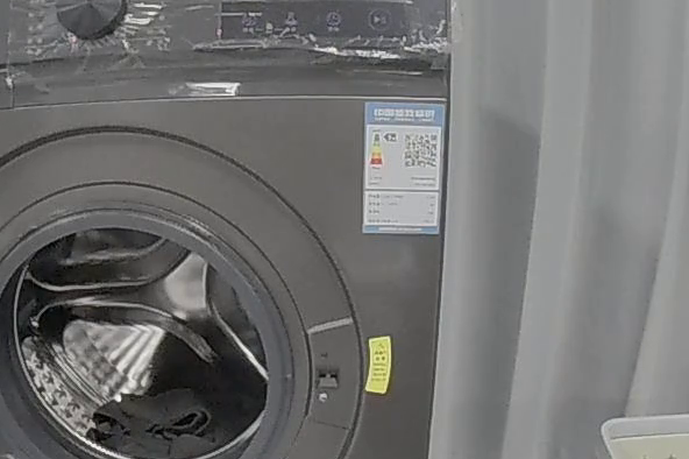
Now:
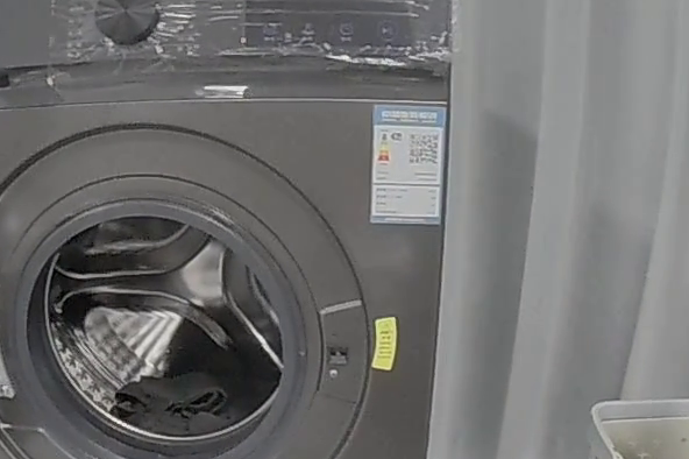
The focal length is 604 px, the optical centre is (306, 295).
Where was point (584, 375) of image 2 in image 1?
[590, 385]
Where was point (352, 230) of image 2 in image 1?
[342, 240]
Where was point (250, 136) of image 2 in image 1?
[230, 139]
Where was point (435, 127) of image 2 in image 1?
[433, 126]
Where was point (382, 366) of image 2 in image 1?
[376, 389]
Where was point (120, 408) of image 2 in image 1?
[97, 430]
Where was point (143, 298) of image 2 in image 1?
[124, 311]
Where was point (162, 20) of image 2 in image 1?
[130, 12]
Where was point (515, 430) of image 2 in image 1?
[517, 444]
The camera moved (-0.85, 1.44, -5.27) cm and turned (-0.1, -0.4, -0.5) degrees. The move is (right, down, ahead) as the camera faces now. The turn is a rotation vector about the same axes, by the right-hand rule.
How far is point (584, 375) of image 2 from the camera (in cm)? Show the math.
In image 1: (590, 385)
Lens distortion: too large to triangulate
Depth ≈ 108.3 cm
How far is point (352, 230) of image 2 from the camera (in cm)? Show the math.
In image 1: (342, 240)
Lens distortion: small
Corrected for the turn = (342, 240) rotated by (0.1, 0.4, 0.5) degrees = (347, 239)
Parallax in y = 239 - 230 = 9 px, too small to triangulate
Depth ≈ 57.5 cm
